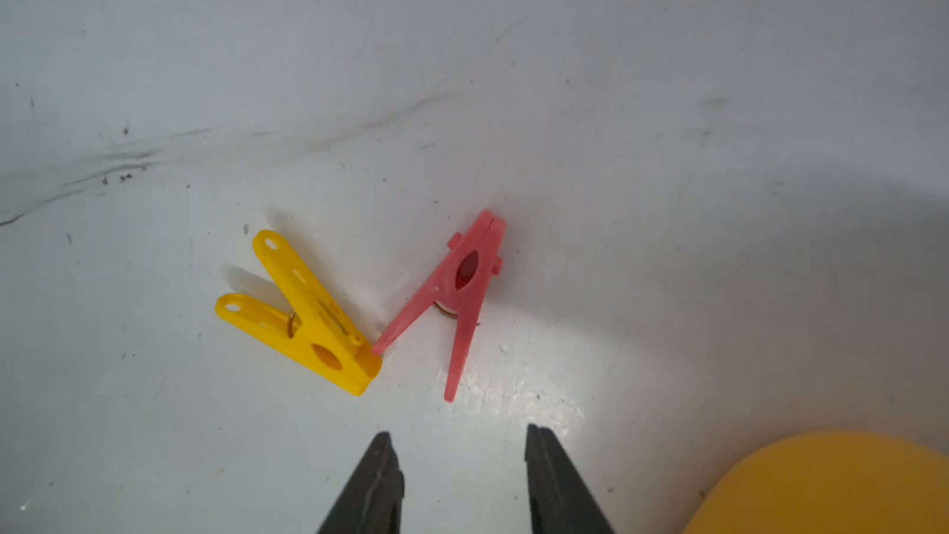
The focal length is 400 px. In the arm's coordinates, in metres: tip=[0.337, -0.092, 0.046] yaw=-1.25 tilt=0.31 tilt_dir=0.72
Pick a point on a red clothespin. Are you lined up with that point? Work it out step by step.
Red clothespin: at (455, 287)
Going straight down, the gripper lands at: (460, 375)
Error right in the picture ≈ -0.001 m
Error up in the picture ≈ 0.029 m
Picture right, in the arm's axes = (cos(yaw), sin(yaw)) = (cos(-1.25), sin(-1.25)) = (0.315, -0.949)
Picture up, in the arm's axes = (-sin(yaw), cos(yaw)) = (0.949, 0.315)
Move = error right × picture right + error up × picture up = -0.001 × (0.315, -0.949) + 0.029 × (0.949, 0.315) = (0.027, 0.010) m
Goal = tip + move = (0.337, -0.092) + (0.027, 0.010) = (0.364, -0.082) m
Distance to move = √(0.027² + 0.010²) = 0.029 m
Lined up (within 0.02 m)? 0.029 ≥ 0.02, so no
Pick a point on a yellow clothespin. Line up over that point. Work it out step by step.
Yellow clothespin: at (318, 336)
Going straight down, the gripper lands at: (460, 375)
Error right in the picture ≈ -0.045 m
Error up in the picture ≈ 0.012 m
Picture right, in the arm's axes = (cos(yaw), sin(yaw)) = (cos(-1.25), sin(-1.25)) = (0.315, -0.949)
Picture up, in the arm's axes = (-sin(yaw), cos(yaw)) = (0.949, 0.315)
Move = error right × picture right + error up × picture up = -0.045 × (0.315, -0.949) + 0.012 × (0.949, 0.315) = (-0.003, 0.046) m
Goal = tip + move = (0.337, -0.092) + (-0.003, 0.046) = (0.334, -0.046) m
Distance to move = √((-0.003)² + 0.046²) = 0.046 m
Lined up before the move (within 0.02 m)? 0.046 ≥ 0.02, so no
